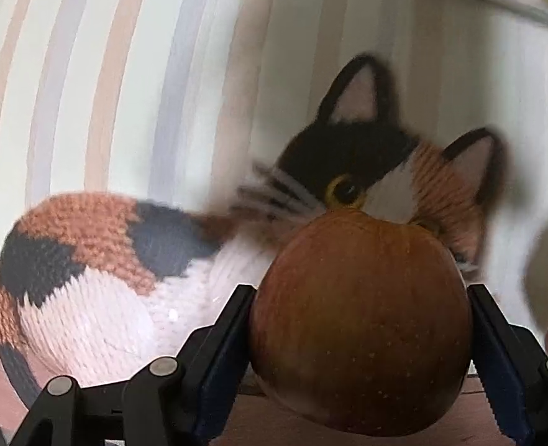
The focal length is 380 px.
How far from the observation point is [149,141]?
0.162 meters

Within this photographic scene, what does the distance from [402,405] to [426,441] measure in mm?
133

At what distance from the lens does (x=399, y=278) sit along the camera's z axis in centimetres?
8.4

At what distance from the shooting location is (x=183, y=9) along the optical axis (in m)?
0.156

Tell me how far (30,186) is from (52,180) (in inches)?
0.62

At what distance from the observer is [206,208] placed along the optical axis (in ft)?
0.539

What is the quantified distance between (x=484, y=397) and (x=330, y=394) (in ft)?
0.469

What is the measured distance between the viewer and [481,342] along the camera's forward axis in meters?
0.083

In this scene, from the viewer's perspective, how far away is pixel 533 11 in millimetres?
134

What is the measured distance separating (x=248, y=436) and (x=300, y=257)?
13.1 centimetres

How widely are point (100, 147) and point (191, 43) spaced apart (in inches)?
2.47

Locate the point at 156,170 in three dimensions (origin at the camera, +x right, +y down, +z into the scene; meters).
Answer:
(-0.053, -0.022, 0.163)

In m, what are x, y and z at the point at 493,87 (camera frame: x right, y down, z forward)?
(0.104, -0.065, 0.153)

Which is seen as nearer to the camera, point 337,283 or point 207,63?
point 337,283

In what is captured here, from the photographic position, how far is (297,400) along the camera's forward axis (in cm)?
8.6

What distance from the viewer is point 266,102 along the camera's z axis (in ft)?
0.521

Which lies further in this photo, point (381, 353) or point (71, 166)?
point (71, 166)

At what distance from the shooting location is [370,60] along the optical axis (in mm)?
155

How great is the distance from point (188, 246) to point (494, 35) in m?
0.180

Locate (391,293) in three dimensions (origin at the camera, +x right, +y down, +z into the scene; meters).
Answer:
(0.026, 0.016, 0.082)

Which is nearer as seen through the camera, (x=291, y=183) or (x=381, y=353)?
(x=381, y=353)
